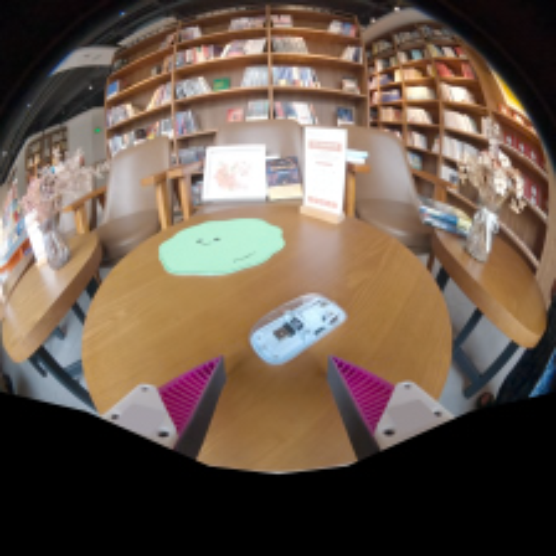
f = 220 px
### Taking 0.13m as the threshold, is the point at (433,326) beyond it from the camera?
yes

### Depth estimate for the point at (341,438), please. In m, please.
Estimated at 0.143m.

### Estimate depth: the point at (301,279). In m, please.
I'd say 0.318m.

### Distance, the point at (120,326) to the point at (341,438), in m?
approx 0.300m

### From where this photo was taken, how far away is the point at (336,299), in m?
Roughly 0.283m.

